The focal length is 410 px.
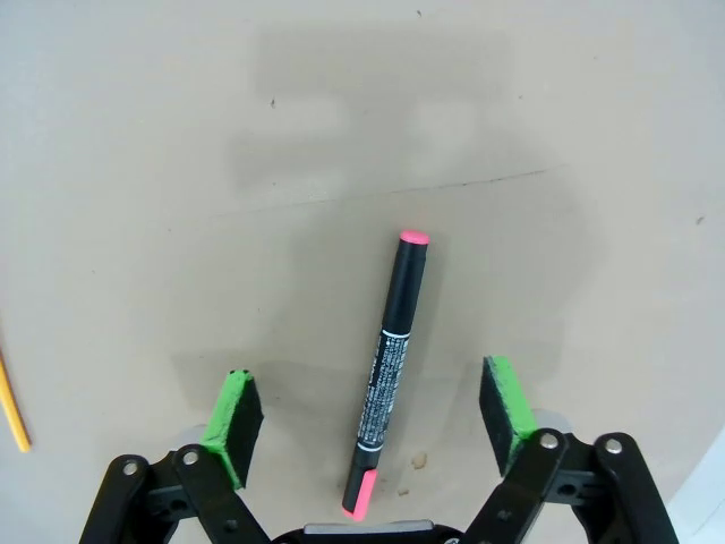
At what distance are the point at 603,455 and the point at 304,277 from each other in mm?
103

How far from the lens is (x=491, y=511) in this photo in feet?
0.234

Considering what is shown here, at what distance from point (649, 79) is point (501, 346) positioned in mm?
117

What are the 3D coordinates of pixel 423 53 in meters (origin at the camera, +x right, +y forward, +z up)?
(0.017, 0.108, 0.067)

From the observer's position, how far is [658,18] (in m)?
0.100

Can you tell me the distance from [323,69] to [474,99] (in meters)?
0.046

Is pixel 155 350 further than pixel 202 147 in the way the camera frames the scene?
Yes

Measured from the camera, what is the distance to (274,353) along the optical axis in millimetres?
143

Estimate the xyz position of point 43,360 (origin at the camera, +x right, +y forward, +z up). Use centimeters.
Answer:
(-14.3, 14.1, -3.5)

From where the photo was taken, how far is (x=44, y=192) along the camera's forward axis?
11.5 centimetres

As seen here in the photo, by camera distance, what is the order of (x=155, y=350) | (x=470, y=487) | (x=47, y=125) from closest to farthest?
(x=47, y=125)
(x=155, y=350)
(x=470, y=487)

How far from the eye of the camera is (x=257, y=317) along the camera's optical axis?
13.8 centimetres

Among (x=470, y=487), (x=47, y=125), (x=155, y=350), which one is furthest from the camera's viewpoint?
(x=470, y=487)

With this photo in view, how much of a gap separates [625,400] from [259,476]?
0.583 feet

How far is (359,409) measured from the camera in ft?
0.510

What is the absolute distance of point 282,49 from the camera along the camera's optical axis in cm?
10.5

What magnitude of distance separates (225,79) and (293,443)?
139 mm

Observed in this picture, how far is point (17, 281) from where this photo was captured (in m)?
0.127

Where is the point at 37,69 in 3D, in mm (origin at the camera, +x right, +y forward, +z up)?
(-116, 97, 75)

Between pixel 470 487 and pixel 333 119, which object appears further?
pixel 470 487

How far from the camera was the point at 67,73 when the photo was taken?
3.94 inches

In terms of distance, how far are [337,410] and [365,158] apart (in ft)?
0.312
